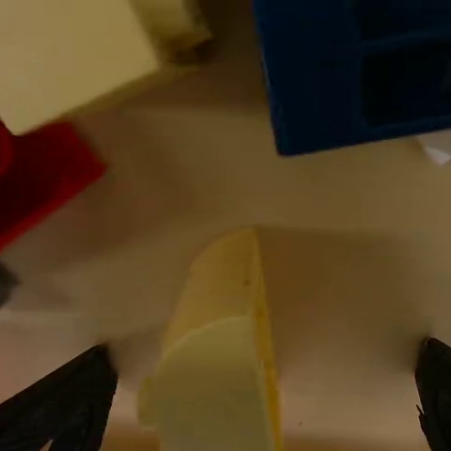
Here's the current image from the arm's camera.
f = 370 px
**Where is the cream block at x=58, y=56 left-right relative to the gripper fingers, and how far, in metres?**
left: 0.022 m

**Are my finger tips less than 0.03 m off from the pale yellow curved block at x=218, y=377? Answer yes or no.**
no

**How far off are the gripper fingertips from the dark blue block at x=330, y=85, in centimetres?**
approx. 7.7 cm

